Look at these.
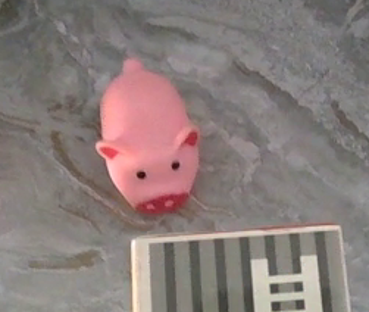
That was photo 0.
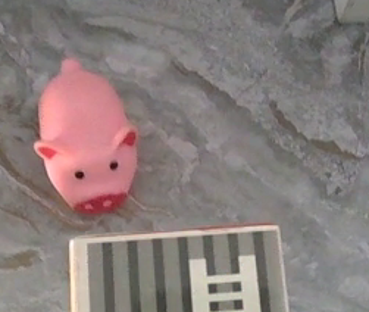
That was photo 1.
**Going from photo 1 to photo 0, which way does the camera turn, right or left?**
Left.

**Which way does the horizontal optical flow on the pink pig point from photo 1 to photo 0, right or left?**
Right.

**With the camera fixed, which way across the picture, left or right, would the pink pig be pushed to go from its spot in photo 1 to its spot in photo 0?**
Right.

